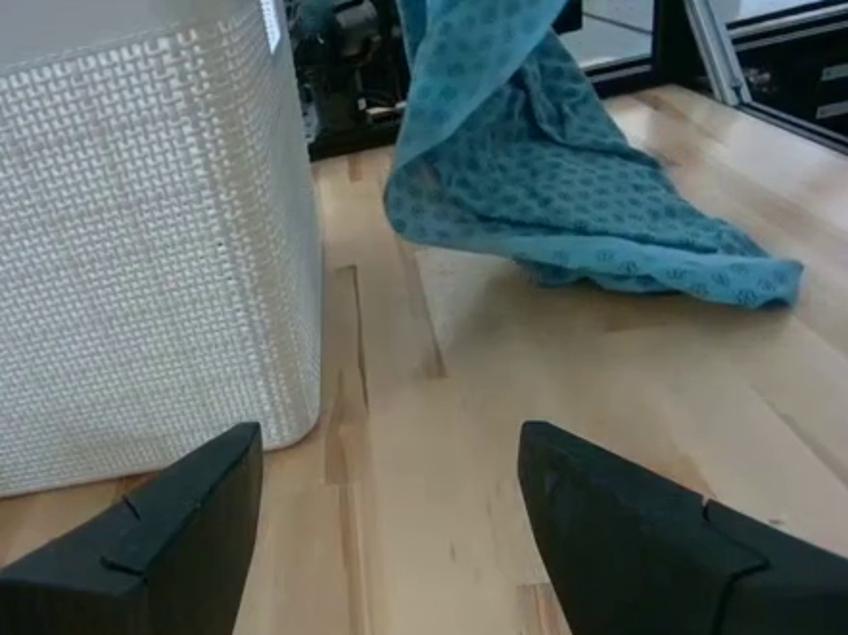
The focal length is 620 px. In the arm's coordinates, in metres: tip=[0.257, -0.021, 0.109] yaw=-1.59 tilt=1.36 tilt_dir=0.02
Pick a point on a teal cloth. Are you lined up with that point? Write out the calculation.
Teal cloth: at (520, 183)
Spot straight below the gripper: below the picture
Gap right in the picture ≈ 0.092 m
Gap up in the picture ≈ 0.302 m
Picture right, in the arm's axes = (cos(yaw), sin(yaw)) = (cos(-1.59), sin(-1.59)) = (-0.019, -1.000)
Picture up, in the arm's axes = (-sin(yaw), cos(yaw)) = (1.000, -0.019)
Move = gap right × picture right + gap up × picture up = 0.092 × (-0.019, -1.000) + 0.302 × (1.000, -0.019) = (0.300, -0.098) m
Goal = tip + move = (0.257, -0.021) + (0.300, -0.098) = (0.557, -0.119) m
Distance to move = √(0.300² + (-0.098)²) = 0.316 m
Lined up (within 0.02 m)? 0.316 ≥ 0.02, so no
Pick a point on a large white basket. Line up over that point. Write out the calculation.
Large white basket: at (18, 231)
Spot straight below the gripper: below the picture
Gap right in the picture ≈ -0.142 m
Gap up in the picture ≈ 0.153 m
Picture right, in the arm's axes = (cos(yaw), sin(yaw)) = (cos(-1.59), sin(-1.59)) = (-0.019, -1.000)
Picture up, in the arm's axes = (-sin(yaw), cos(yaw)) = (1.000, -0.019)
Move = gap right × picture right + gap up × picture up = -0.142 × (-0.019, -1.000) + 0.153 × (1.000, -0.019) = (0.156, 0.139) m
Goal = tip + move = (0.257, -0.021) + (0.156, 0.139) = (0.413, 0.118) m
Distance to move = √(0.156² + 0.139²) = 0.209 m
Lined up before moving (within 0.02 m)? 0.209 ≥ 0.02, so no
